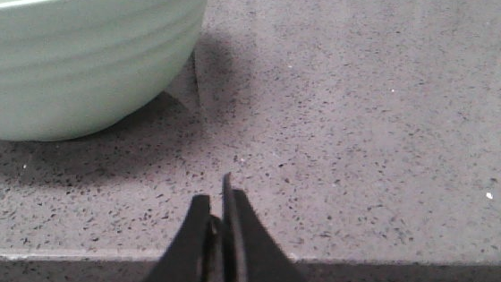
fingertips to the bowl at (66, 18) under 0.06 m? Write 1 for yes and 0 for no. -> 0
